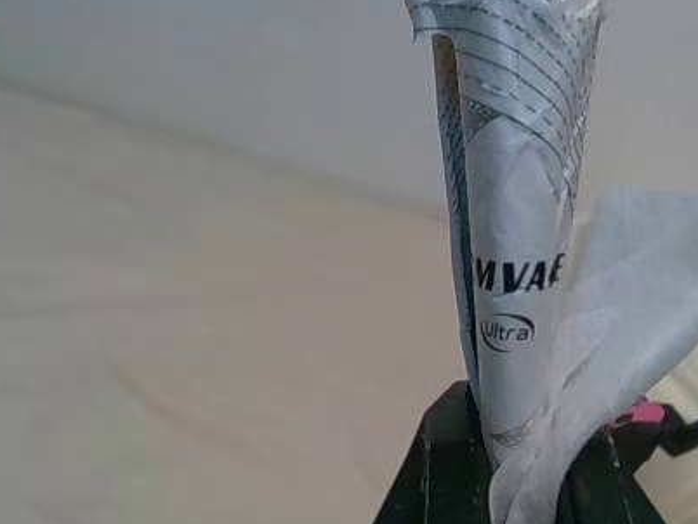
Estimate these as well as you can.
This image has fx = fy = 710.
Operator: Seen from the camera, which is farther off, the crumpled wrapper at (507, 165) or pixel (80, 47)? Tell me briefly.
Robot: Pixel (80, 47) sits farther back.
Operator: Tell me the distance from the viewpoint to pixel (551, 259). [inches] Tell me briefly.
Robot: The depth is 3 inches.
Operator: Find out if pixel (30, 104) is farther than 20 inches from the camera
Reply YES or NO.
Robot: YES.
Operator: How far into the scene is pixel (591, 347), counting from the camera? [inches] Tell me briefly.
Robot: About 3 inches.
